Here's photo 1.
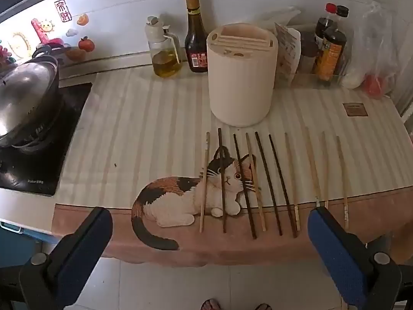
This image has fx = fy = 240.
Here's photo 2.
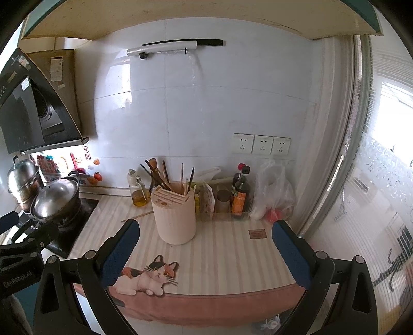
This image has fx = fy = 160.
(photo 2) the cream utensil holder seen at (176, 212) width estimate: 14.7 centimeters
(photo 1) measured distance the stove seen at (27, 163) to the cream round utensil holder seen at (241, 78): 66.2 centimeters
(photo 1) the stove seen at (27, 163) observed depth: 56.4 centimeters
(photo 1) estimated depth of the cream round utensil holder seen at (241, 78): 45.7 centimeters
